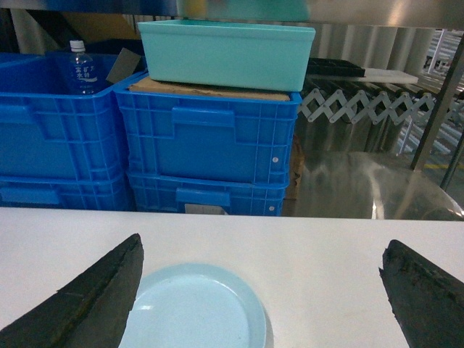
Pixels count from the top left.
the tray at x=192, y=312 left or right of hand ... Left.
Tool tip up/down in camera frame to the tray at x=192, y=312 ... Down.
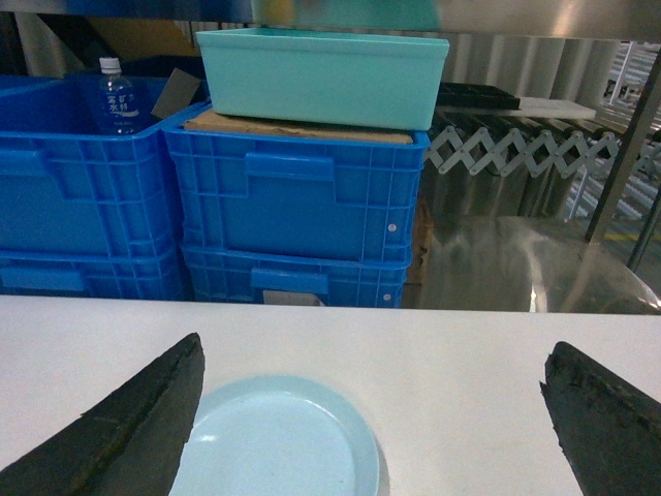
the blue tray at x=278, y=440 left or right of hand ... Left.
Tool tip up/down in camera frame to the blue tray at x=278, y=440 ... Down.
